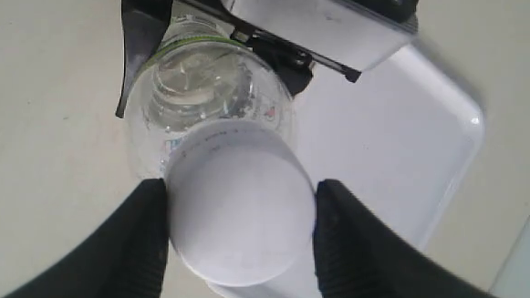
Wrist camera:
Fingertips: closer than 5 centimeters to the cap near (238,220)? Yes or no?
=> Yes
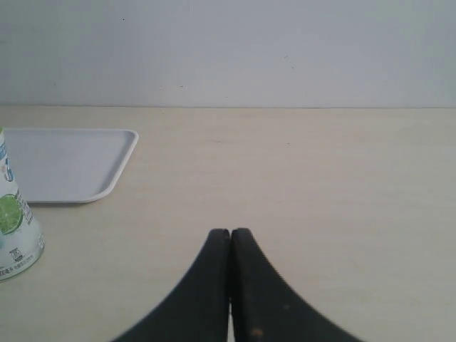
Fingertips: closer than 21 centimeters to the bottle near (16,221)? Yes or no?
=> No
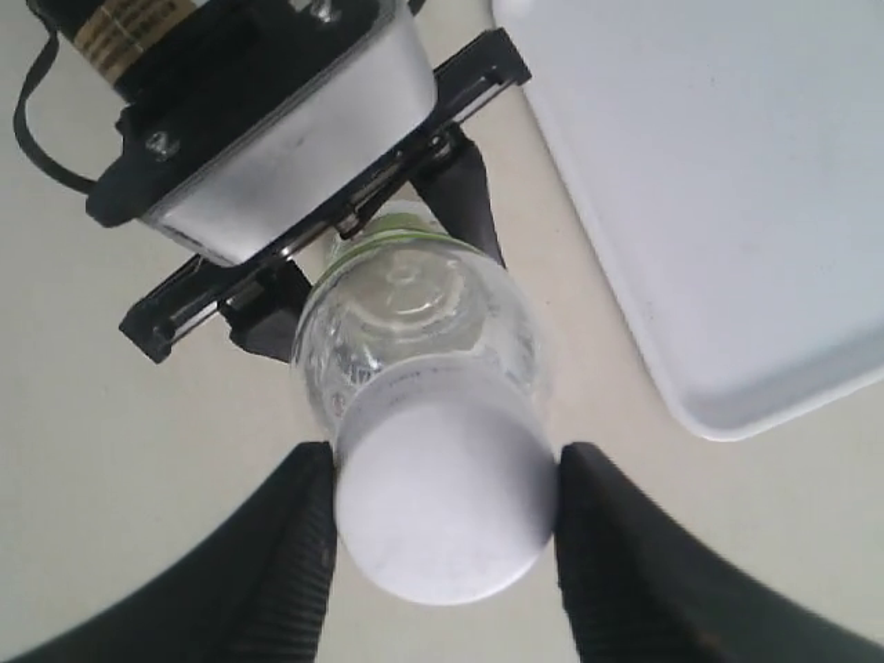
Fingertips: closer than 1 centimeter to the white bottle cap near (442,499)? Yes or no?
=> No
